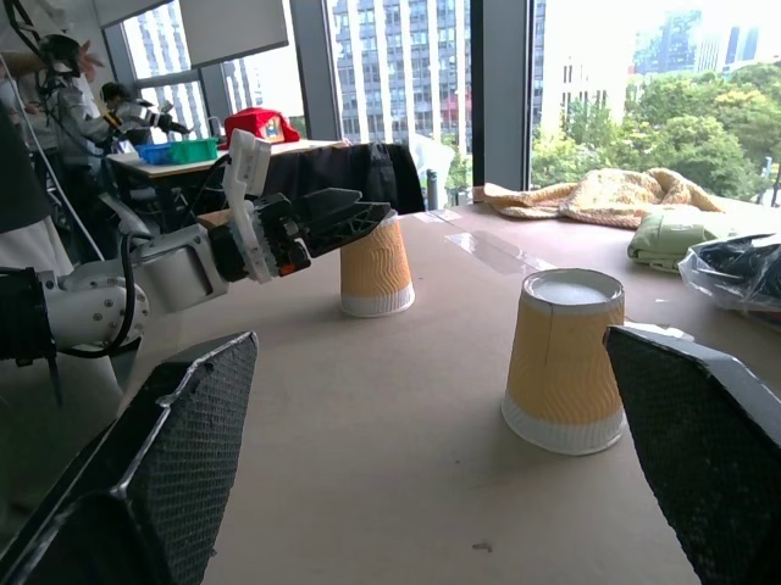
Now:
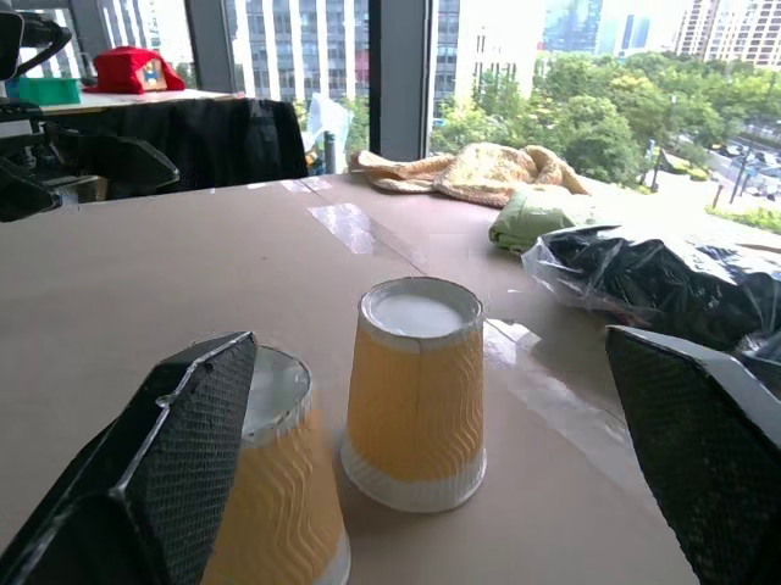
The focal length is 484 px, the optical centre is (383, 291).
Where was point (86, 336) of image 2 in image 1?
[303, 347]
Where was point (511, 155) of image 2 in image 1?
[635, 178]
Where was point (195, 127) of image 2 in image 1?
[322, 172]
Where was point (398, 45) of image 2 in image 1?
[499, 85]
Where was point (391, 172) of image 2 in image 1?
[517, 201]
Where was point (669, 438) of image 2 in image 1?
on the gripper
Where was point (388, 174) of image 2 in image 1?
[514, 203]
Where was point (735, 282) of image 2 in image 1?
out of view
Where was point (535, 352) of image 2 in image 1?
hidden
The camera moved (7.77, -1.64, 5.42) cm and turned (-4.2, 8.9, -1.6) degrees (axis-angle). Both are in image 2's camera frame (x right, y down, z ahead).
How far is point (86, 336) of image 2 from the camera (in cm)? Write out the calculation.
Same point in image 1: (303, 347)
Lens distortion: small
With the camera's turn undone = (303, 347) rotated by (4.2, -8.9, 1.6) degrees = (223, 309)
Shift in x = 223 − 86 = 137 px
Pixels from centre = 223 − 383 = -160 px
Depth = (focal length × move right − pixels from centre × move ahead) ÷ shift = (484 × 7.77 − (-160) × 5.42) ÷ 137 = (3760.68 − (-867.2)) ÷ 137 = 4627.88 ÷ 137 = 33.8 cm
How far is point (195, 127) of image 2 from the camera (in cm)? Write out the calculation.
Same point in image 1: (322, 172)
Lens distortion: small
With the camera's turn undone = (322, 172) rotated by (4.2, -8.9, 1.6) degrees = (245, 126)
Shift in x = 245 − 195 = 50 px
Pixels from centre = 245 − 383 = -138 px
Depth = (focal length × move right − pixels from centre × move ahead) ÷ shift = (484 × 7.77 − (-138) × 5.42) ÷ 50 = (3760.68 − (-747.96)) ÷ 50 = 4508.64 ÷ 50 = 90.2 cm
